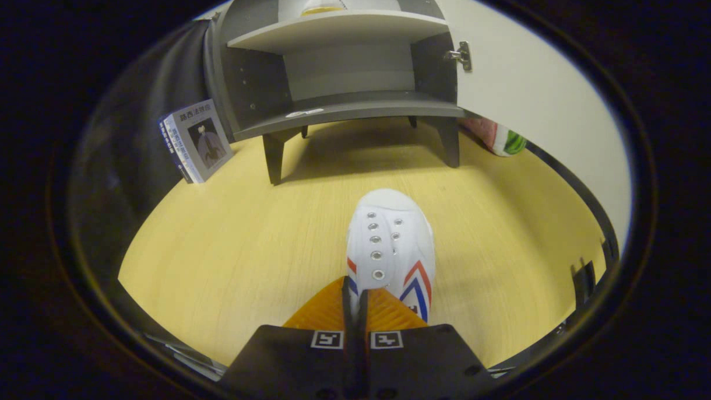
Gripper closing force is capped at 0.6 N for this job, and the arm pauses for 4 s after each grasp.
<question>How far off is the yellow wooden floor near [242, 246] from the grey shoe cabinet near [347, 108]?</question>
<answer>I get 10.0 inches.</answer>
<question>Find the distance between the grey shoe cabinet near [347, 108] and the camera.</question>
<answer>Around 9.2 inches.</answer>
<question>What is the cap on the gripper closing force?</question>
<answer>0.6 N</answer>
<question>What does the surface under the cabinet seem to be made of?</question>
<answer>It looks like light, yellowish wood.</answer>
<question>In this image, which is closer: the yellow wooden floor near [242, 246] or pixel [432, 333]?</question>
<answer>The nearer one is pixel [432, 333].</answer>
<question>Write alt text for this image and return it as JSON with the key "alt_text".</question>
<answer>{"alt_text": "Wide-angle view of a robot gripper with a white striped shoe in front of an open grey cabinet"}</answer>
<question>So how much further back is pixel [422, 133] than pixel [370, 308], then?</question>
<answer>About 12.6 inches.</answer>
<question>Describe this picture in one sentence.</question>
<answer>A gripper holds a white sneaker with red and blue stripes above a pale wooden surface, facing a small open grey cabinet on legs.</answer>
